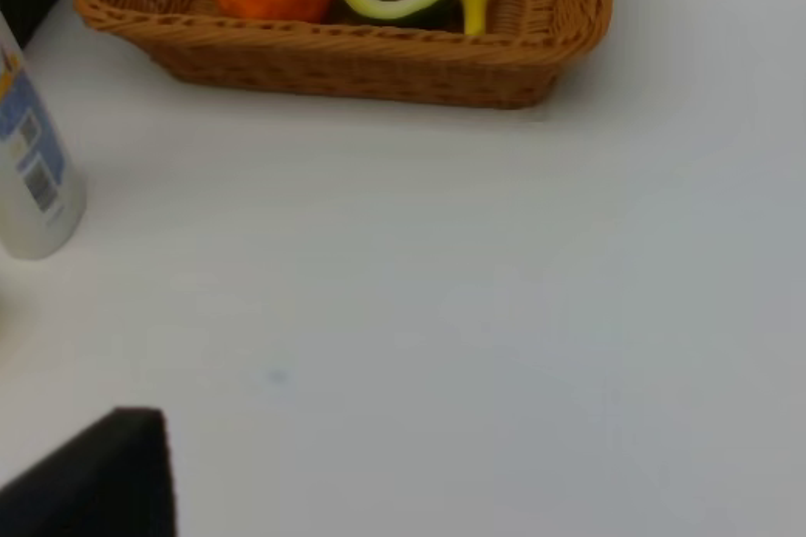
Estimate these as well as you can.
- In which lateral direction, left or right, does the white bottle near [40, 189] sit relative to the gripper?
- Confirmed: left.
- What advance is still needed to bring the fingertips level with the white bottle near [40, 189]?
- The white bottle near [40, 189] is 33.4 cm ahead.
